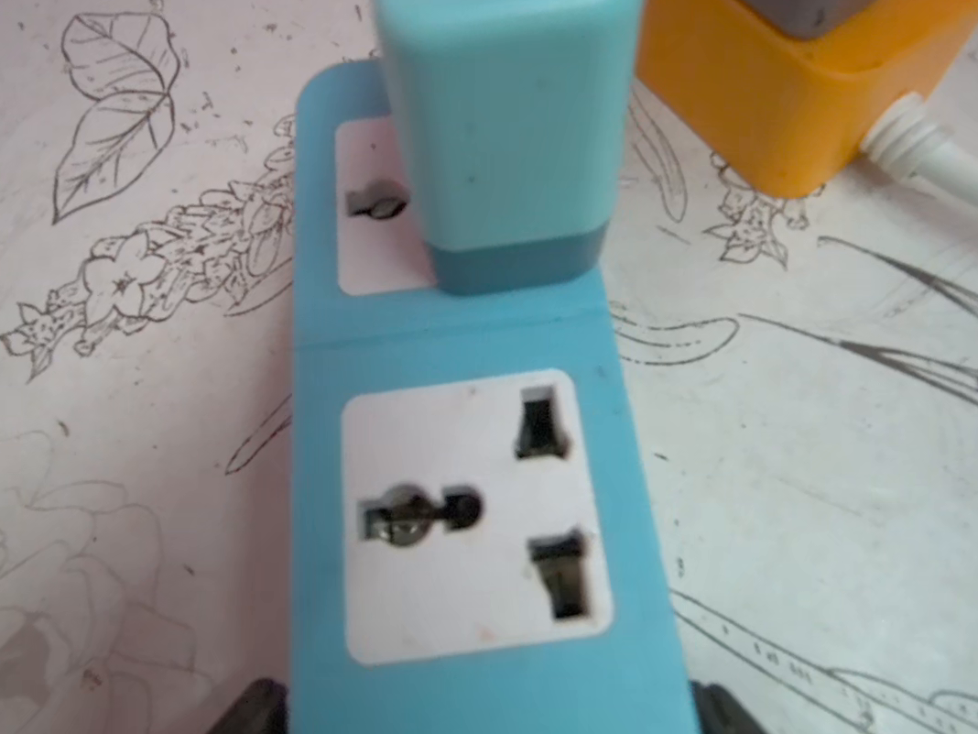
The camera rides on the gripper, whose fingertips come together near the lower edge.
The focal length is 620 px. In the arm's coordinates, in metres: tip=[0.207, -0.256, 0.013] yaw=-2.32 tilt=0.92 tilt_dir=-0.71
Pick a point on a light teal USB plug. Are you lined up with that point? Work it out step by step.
Light teal USB plug: pixel (505, 114)
Going straight down, the gripper lands at: (492, 715)
Offset right in the image ≈ 0.005 m
Offset up in the image ≈ 0.051 m
Image right, in the arm's axes = (cos(yaw), sin(yaw)) = (cos(-2.32), sin(-2.32)) = (-0.681, -0.732)
Image up, in the arm's axes = (-sin(yaw), cos(yaw)) = (0.732, -0.681)
Move = offset right * image right + offset up * image up = 0.005 * (-0.681, -0.732) + 0.051 * (0.732, -0.681) = (0.034, -0.038) m
Goal = tip + move = (0.207, -0.256) + (0.034, -0.038) = (0.241, -0.294) m
Distance to move = sqrt(0.034^2 + (-0.038)^2) = 0.051 m
Lined up (within 0.02 m)? 0.051 >= 0.02, so no
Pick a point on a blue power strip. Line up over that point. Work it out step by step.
Blue power strip: pixel (478, 515)
Going straight down, the gripper lands at: (492, 715)
Offset right in the image ≈ 0.000 m
Offset up in the image ≈ 0.021 m
Image right, in the arm's axes = (cos(yaw), sin(yaw)) = (cos(-2.32), sin(-2.32)) = (-0.681, -0.732)
Image up, in the arm's axes = (-sin(yaw), cos(yaw)) = (0.732, -0.681)
Move = offset right * image right + offset up * image up = 0.000 * (-0.681, -0.732) + 0.021 * (0.732, -0.681) = (0.015, -0.014) m
Goal = tip + move = (0.207, -0.256) + (0.015, -0.014) = (0.222, -0.270) m
Distance to move = sqrt(0.015^2 + (-0.014)^2) = 0.021 m
Already lined up (within 0.02 m)? 0.021 >= 0.02, so no
